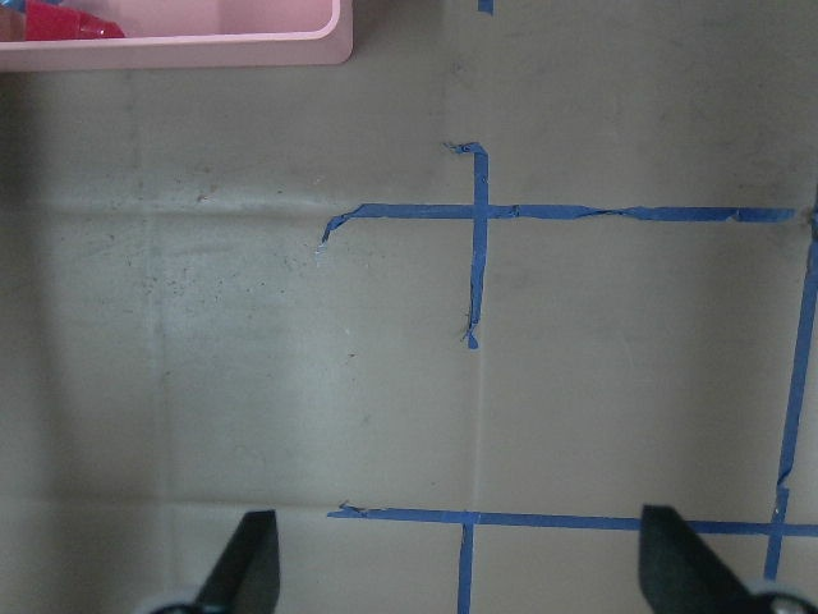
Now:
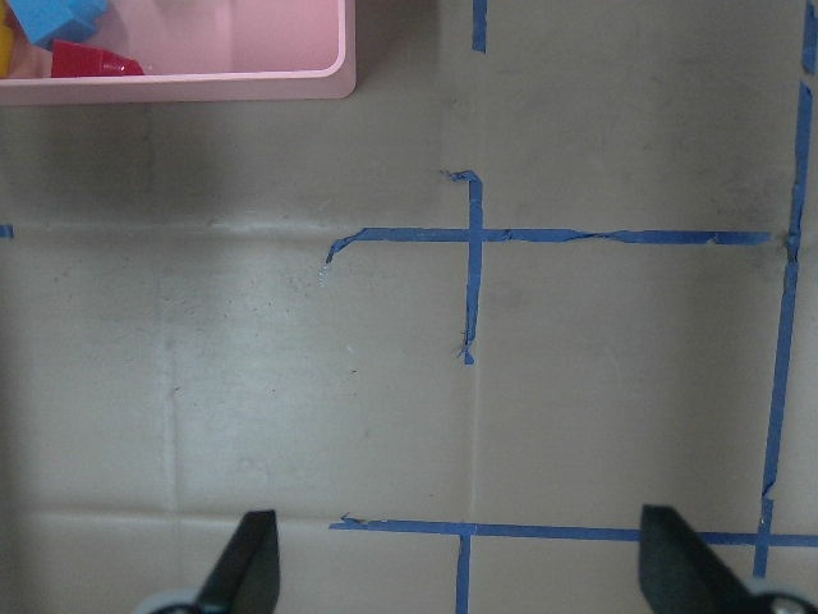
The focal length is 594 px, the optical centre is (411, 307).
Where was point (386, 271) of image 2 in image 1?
[386, 250]
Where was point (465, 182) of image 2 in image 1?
[470, 154]
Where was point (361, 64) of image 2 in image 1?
[358, 25]
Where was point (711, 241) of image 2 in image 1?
[731, 218]
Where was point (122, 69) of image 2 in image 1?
[101, 32]
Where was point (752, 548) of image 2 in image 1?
[765, 537]
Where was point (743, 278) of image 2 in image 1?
[764, 257]
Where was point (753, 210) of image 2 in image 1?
[777, 185]
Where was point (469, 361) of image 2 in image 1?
[473, 345]
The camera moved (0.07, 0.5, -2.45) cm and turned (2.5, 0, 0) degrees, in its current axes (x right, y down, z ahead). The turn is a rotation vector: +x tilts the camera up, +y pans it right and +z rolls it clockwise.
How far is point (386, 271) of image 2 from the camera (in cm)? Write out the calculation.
Match in image 1: (386, 250)
Lens distortion: small
Corrected for the turn = (386, 250) rotated by (-2.5, 0, 0) degrees = (386, 276)
Disparity in y = 276 - 271 = 5 px, too small to triangulate
Depth: about 46.7 cm
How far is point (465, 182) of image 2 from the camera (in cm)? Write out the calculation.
Match in image 1: (470, 154)
Lens distortion: small
Corrected for the turn = (470, 154) rotated by (-2.5, 0, 0) degrees = (469, 181)
Disparity in x = 469 - 465 = 4 px, too small to triangulate
Depth: about 45.4 cm
